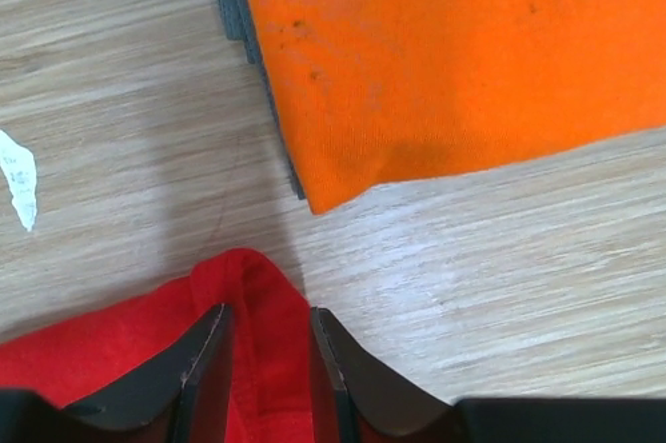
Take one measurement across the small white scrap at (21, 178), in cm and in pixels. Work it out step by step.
True size ≈ 2.5 cm
Edges: (7, 135), (35, 217)
Size in pixels = √((35 − 7)² + (217 − 135)²) = 87 px
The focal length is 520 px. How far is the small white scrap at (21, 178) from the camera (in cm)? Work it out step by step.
Distance from the camera = focal length × true size / size in pixels = 520 × 2.5 / 87 = 14.9 cm
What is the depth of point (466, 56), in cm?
11.9
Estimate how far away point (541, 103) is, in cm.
12.4
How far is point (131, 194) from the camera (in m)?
0.155
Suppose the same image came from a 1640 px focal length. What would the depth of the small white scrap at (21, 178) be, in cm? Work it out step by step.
Distance from the camera = focal length × true size / size in pixels = 1640 × 2.5 / 87 = 47.1 cm
